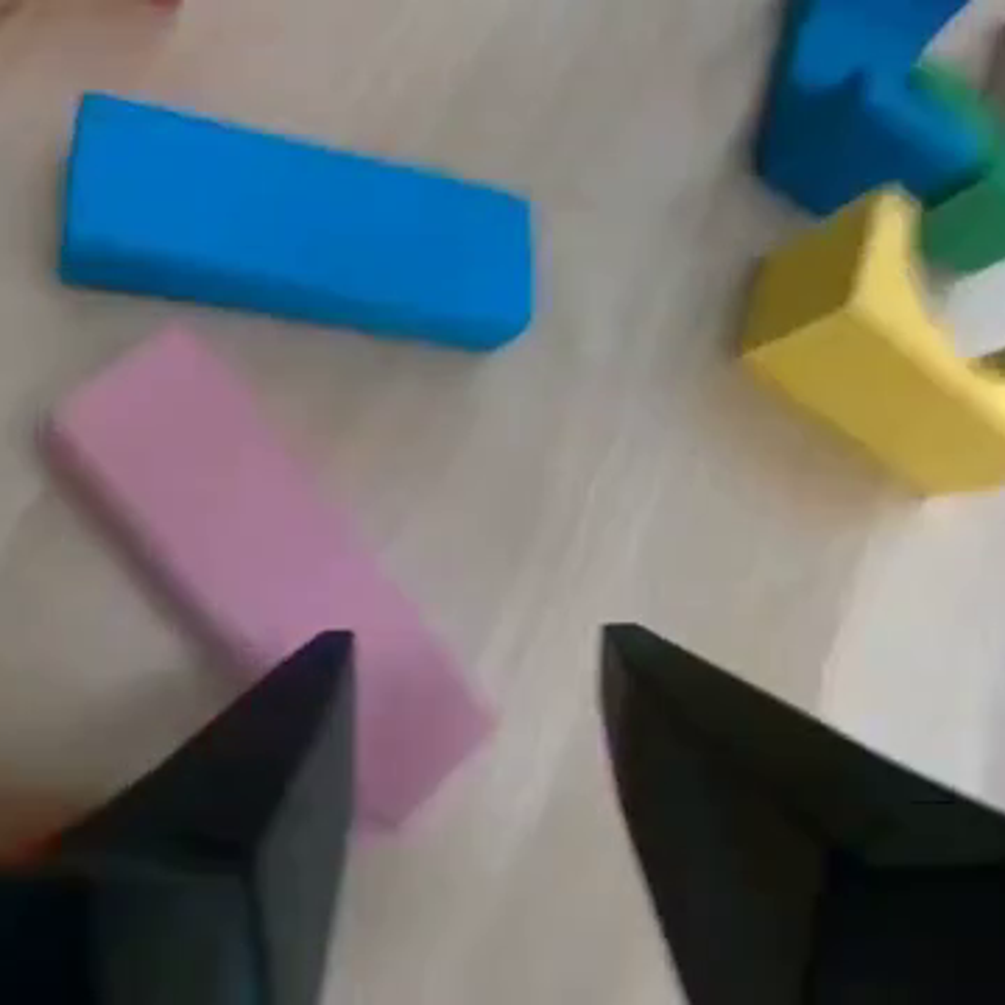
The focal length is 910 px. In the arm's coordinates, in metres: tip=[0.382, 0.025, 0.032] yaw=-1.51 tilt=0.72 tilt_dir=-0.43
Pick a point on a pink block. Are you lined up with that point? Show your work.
Pink block: at (269, 582)
Spot straight below the gripper: (363, 679)
Offset right in the picture ≈ -0.015 m
Offset up in the picture ≈ 0.014 m
Picture right, in the arm's axes = (cos(yaw), sin(yaw)) = (cos(-1.51), sin(-1.51)) = (0.061, -0.998)
Picture up, in the arm's axes = (-sin(yaw), cos(yaw)) = (0.998, 0.061)
Move = offset right * picture right + offset up * picture up = -0.015 * (0.061, -0.998) + 0.014 * (0.998, 0.061) = (0.013, 0.016) m
Target = tip + move = (0.382, 0.025) + (0.013, 0.016) = (0.395, 0.041) m
Distance to move = sqrt(0.013^2 + 0.016^2) = 0.021 m
Lined up (within 0.02 m)? 0.021 >= 0.02, so no
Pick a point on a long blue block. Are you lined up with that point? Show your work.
Long blue block: at (294, 227)
Spot straight below the gripper: (363, 679)
Offset right in the picture ≈ -0.018 m
Offset up in the picture ≈ 0.066 m
Picture right, in the arm's axes = (cos(yaw), sin(yaw)) = (cos(-1.51), sin(-1.51)) = (0.061, -0.998)
Picture up, in the arm's axes = (-sin(yaw), cos(yaw)) = (0.998, 0.061)
Move = offset right * picture right + offset up * picture up = -0.018 * (0.061, -0.998) + 0.066 * (0.998, 0.061) = (0.065, 0.022) m
Target = tip + move = (0.382, 0.025) + (0.065, 0.022) = (0.447, 0.047) m
Distance to move = sqrt(0.065^2 + 0.022^2) = 0.069 m
Lined up (within 0.02 m)? 0.069 >= 0.02, so no
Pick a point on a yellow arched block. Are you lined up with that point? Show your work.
Yellow arched block: at (900, 353)
Spot straight below the gripper: (363, 679)
Offset right in the picture ≈ 0.095 m
Offset up in the picture ≈ 0.060 m
Picture right, in the arm's axes = (cos(yaw), sin(yaw)) = (cos(-1.51), sin(-1.51)) = (0.061, -0.998)
Picture up, in the arm's axes = (-sin(yaw), cos(yaw)) = (0.998, 0.061)
Move = offset right * picture right + offset up * picture up = 0.095 * (0.061, -0.998) + 0.060 * (0.998, 0.061) = (0.066, -0.091) m
Target = tip + move = (0.382, 0.025) + (0.066, -0.091) = (0.448, -0.066) m
Distance to move = sqrt(0.066^2 + (-0.091)^2) = 0.112 m
Lined up (within 0.02 m)? 0.112 >= 0.02, so no
